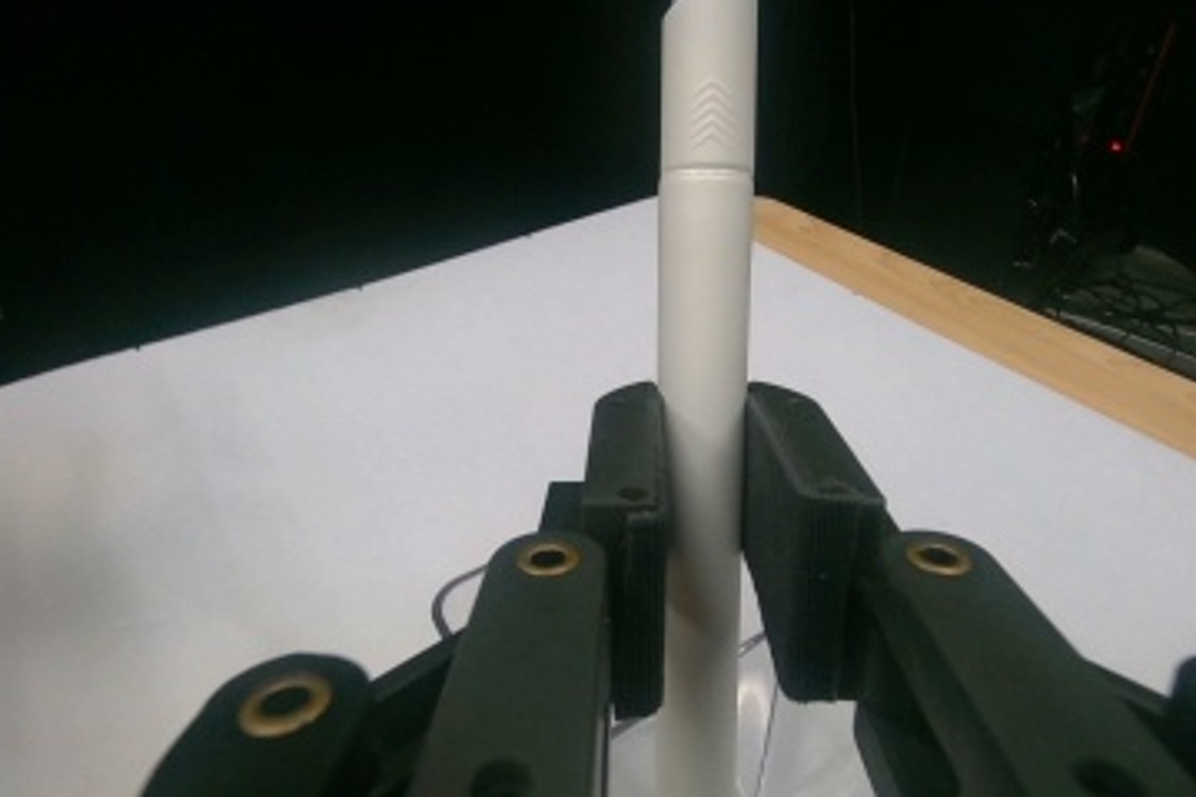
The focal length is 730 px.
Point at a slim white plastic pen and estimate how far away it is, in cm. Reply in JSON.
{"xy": [702, 333], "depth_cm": 9.1}
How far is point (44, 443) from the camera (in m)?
0.349
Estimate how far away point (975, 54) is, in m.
1.448
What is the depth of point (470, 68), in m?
0.569
